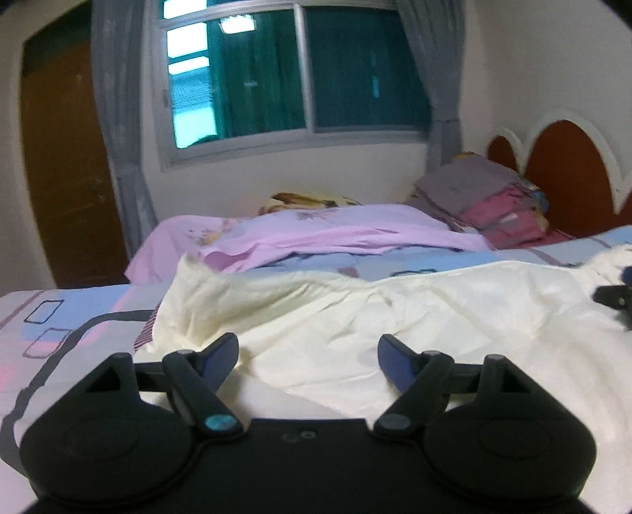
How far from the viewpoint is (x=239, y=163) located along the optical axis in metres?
1.517

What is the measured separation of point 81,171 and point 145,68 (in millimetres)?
734

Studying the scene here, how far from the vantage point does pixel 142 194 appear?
1.419m

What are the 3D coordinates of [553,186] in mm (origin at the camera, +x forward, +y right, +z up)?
(1029, 1187, 399)

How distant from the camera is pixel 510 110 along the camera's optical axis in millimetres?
1268

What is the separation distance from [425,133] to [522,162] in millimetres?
629

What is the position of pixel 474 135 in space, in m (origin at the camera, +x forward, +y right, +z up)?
(1.530, 1.046, 0.850)

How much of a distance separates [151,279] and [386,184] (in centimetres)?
136.2

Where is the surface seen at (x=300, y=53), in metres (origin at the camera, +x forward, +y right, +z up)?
(1.345, -0.062, 1.216)

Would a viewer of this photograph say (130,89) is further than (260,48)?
No

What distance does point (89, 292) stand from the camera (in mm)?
377

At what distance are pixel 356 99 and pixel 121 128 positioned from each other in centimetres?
132.5

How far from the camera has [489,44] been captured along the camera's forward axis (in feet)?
4.023

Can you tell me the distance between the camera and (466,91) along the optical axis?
1.425m

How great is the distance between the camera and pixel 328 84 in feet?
4.729

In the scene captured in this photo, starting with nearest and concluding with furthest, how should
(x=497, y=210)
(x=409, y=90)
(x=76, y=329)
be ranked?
(x=76, y=329) < (x=497, y=210) < (x=409, y=90)

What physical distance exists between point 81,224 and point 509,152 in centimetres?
266.9

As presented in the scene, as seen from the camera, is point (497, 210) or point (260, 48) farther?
point (260, 48)

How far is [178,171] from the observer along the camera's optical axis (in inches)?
58.43

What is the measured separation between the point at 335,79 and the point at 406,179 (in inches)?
28.68

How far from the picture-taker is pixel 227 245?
51.6 centimetres

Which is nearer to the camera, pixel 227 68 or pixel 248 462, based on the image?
pixel 248 462

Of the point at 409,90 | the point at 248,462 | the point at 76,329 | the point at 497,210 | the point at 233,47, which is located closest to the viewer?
the point at 248,462
